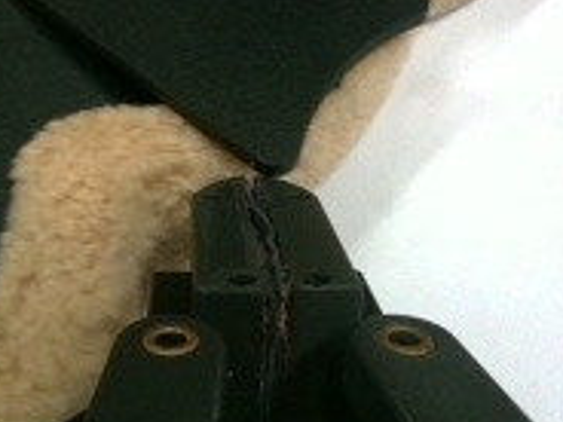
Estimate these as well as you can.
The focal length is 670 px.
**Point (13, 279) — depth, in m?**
Point (13, 279) has a depth from the camera of 0.095 m.

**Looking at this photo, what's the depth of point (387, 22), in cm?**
From the lens, point (387, 22) is about 12.2 cm away.

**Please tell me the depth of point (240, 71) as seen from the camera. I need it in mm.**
Looking through the camera, point (240, 71) is about 115 mm away.

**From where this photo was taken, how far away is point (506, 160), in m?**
Looking through the camera, point (506, 160) is about 0.152 m away.

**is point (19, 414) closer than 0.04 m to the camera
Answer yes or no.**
no

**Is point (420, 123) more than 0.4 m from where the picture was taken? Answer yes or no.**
no

